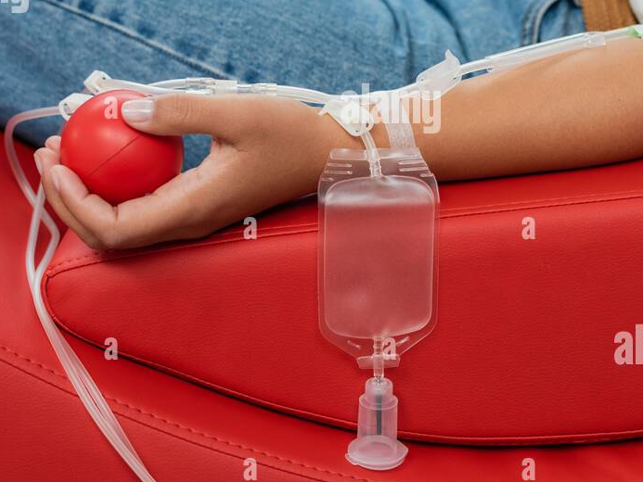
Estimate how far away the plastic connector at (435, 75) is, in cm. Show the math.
Edges: (411, 94), (455, 56)
Actual size ~ 4.2 cm
Apparent size = sqrt((455 - 411)**2 + (94 - 56)**2) = 58 px
Focal length ~ 1080 px
Distance from the camera = focal length * actual size / apparent size = 1080 * 4.2 / 58 = 78.2 cm
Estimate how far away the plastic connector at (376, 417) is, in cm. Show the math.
Edges: (388, 378), (367, 469)
Actual size ~ 6.7 cm
Apparent size = sqrt((388 - 367)**2 + (469 - 378)**2) = 93 px
Distance from the camera = focal length * actual size / apparent size = 1080 * 6.7 / 93 = 77.8 cm
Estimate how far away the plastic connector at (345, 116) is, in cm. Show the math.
Edges: (329, 97), (370, 130)
Actual size ~ 3.7 cm
Apparent size = sqrt((370 - 329)**2 + (130 - 97)**2) = 53 px
Distance from the camera = focal length * actual size / apparent size = 1080 * 3.7 / 53 = 75.4 cm
